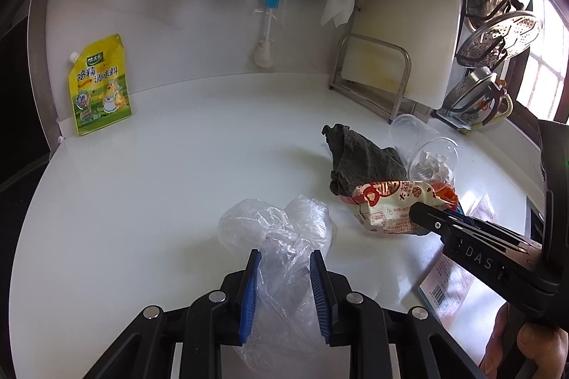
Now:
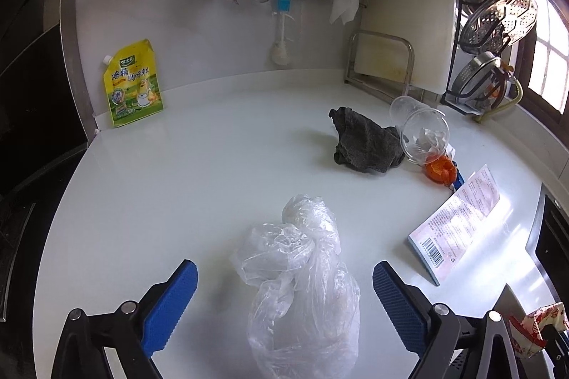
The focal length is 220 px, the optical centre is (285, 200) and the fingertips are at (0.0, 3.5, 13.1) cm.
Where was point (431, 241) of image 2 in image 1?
[439, 288]
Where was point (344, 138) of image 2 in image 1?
[341, 163]
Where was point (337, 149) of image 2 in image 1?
[335, 177]
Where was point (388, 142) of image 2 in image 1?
[391, 170]
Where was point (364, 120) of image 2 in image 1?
[364, 142]
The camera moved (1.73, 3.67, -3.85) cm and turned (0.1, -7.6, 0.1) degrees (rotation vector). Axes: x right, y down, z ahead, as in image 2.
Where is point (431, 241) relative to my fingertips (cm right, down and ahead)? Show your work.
Match in image 1: (439, 288)
Lens distortion: too large to triangulate
Estimated depth ≈ 15.9 cm
Right of the camera ≈ 12.8 cm
Down from the camera ≈ 3.5 cm
From the fingertips = (right, down, depth) - fingertips = (12.8, 3.5, 15.9) - (0.0, 3.5, 13.1) = (12.8, 0.0, 2.8) cm
If I closed now, would that point be between the fingertips? no
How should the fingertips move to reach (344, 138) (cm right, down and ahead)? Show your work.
Match in image 1: (341, 163)
Lens distortion: small
Corrected for the turn = (341, 163) rotated by (-0.1, 7.6, -0.1) degrees = (373, 162)
Shift in x = 373 - 344 = 29 px
Pixels from centre = 373 - 285 = 88 px
Depth = (focal length × move right - pixels from centre × move ahead) / shift = (220 × 1.73 - 88 × (-3.85)) / 29 = (380.6 - (-338.8)) / 29 = 719.4 / 29 = 24.8 cm
Right of the camera ≈ 6.9 cm
Down from the camera ≈ -7.4 cm
From the fingertips = (right, down, depth) - fingertips = (6.9, -7.4, 24.8) - (0.0, 3.5, 13.1) = (6.9, -10.9, 11.7) cm
If I closed now, would that point be between the fingertips? no
